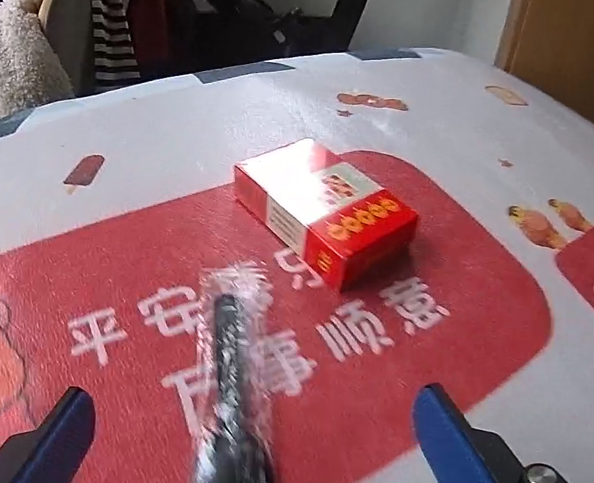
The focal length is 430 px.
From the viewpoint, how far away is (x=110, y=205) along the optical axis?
233 millimetres

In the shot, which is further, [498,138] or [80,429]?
[498,138]

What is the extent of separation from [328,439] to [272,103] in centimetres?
26.7

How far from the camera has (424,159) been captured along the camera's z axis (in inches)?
11.78

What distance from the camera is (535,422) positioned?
0.160m

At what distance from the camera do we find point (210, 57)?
87.8 cm

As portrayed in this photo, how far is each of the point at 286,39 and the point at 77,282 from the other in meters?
0.670

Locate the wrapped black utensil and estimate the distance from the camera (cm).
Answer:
[231, 419], 15.2 cm

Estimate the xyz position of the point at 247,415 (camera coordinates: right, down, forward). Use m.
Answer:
(-0.018, 0.067, 0.154)

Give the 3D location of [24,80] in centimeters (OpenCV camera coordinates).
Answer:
(-29.5, -18.6, 38.2)

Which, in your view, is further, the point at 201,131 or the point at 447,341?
the point at 201,131

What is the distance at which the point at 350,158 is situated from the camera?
288 millimetres

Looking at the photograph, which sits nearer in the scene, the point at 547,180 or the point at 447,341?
the point at 447,341

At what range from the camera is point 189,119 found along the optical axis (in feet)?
1.021

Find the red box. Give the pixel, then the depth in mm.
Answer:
[328,217], 205 mm

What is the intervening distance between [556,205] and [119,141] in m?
0.326

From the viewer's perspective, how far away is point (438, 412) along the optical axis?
0.309 feet

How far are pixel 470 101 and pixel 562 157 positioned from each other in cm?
10.9

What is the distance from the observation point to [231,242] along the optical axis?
0.723 feet
